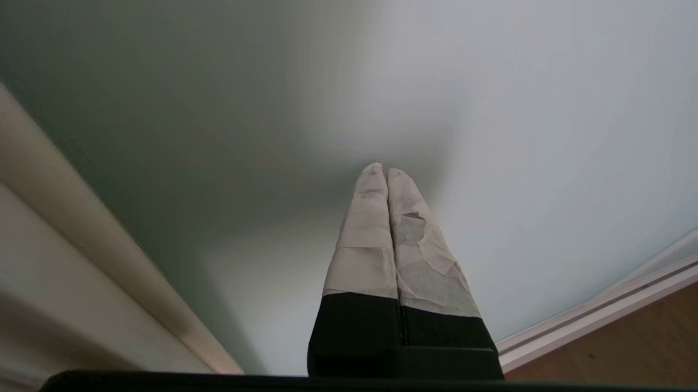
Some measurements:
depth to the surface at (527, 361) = 78.4 cm
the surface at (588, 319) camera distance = 84.1 cm
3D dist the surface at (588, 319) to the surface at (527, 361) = 20.0 cm
